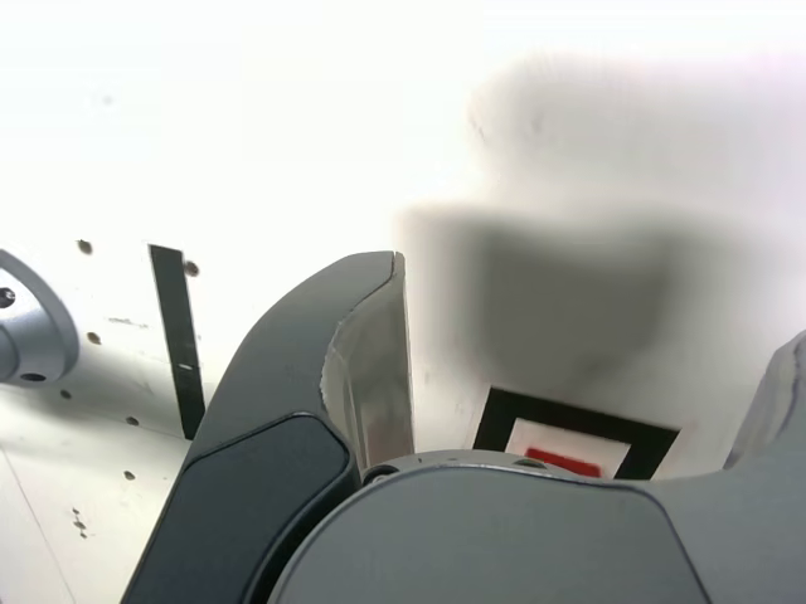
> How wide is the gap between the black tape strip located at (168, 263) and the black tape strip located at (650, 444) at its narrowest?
17.1 centimetres
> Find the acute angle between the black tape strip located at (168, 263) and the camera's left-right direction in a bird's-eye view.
84 degrees
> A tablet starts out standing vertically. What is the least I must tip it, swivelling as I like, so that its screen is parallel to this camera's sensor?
57 degrees
